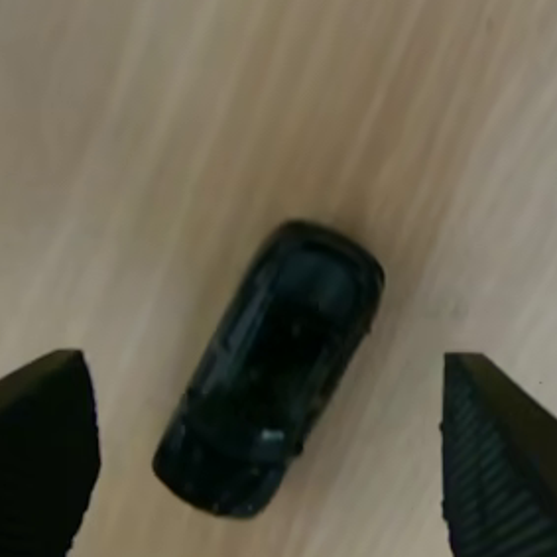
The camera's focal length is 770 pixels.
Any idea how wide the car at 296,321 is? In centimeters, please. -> 2.7 cm
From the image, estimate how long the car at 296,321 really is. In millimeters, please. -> 68 mm
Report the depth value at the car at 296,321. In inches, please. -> 6.1 in
